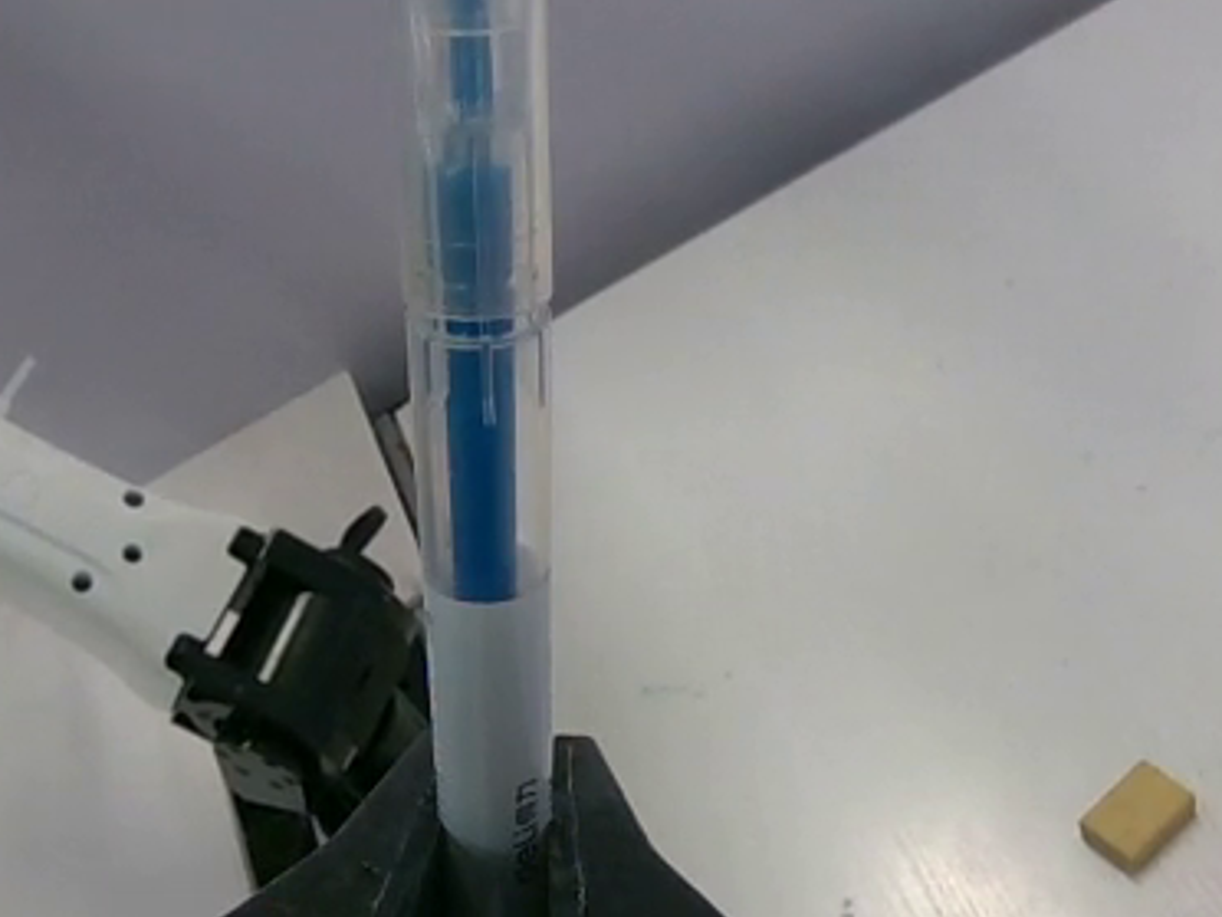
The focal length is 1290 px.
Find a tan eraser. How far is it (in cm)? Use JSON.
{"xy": [1144, 806], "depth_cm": 43.4}
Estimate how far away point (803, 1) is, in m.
0.696
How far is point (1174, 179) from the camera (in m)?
0.607
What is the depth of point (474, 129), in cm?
8.3
